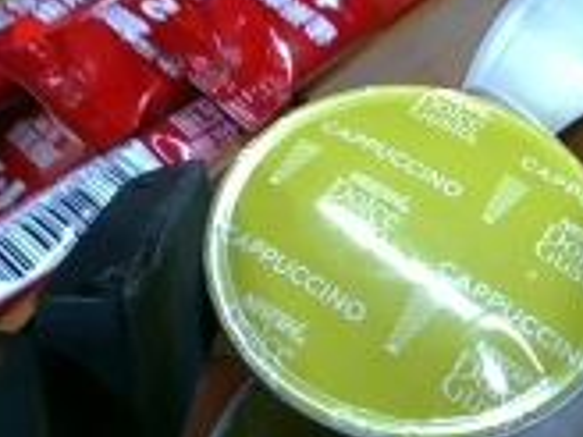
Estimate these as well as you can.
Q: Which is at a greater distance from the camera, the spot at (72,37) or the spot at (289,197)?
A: The spot at (72,37)
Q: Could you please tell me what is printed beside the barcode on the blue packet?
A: The packet with the barcode is red.
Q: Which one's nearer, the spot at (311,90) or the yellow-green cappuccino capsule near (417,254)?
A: The yellow-green cappuccino capsule near (417,254)
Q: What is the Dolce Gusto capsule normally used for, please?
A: Making a coffee drink in a machine.
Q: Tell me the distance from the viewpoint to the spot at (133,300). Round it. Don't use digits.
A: Seven centimetres
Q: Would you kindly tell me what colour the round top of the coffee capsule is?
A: The round top is yellow-green.
